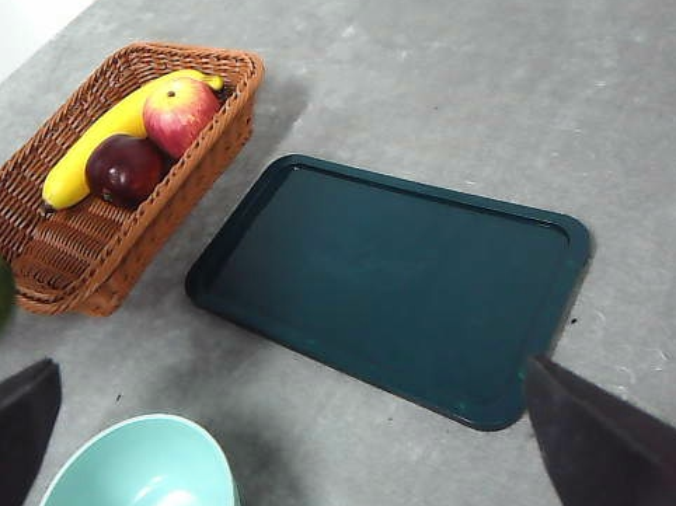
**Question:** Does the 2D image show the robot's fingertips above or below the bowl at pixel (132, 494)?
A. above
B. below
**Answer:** A. above

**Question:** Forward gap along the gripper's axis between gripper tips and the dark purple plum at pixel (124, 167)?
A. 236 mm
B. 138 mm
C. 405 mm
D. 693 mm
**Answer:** C. 405 mm

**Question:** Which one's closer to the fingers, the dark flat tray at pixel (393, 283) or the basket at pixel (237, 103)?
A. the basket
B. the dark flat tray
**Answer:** B. the dark flat tray

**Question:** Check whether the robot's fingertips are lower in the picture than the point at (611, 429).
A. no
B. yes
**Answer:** A. no

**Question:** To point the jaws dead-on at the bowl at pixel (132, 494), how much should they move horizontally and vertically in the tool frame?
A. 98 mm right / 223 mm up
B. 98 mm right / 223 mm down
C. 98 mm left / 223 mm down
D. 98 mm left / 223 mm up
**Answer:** C. 98 mm left / 223 mm down

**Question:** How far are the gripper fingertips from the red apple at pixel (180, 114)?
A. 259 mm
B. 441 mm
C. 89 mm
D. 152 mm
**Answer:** B. 441 mm

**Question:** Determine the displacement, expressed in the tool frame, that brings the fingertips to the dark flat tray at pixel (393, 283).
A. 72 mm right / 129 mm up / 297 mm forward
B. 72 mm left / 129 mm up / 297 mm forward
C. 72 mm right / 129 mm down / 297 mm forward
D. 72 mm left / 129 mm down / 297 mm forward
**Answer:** C. 72 mm right / 129 mm down / 297 mm forward

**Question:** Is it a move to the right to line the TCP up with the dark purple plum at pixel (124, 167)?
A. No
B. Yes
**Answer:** A. No

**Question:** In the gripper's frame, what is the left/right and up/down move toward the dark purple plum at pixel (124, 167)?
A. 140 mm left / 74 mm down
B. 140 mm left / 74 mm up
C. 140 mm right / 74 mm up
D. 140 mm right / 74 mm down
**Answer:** A. 140 mm left / 74 mm down

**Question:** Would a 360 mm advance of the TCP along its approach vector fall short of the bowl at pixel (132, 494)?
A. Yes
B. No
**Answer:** B. No

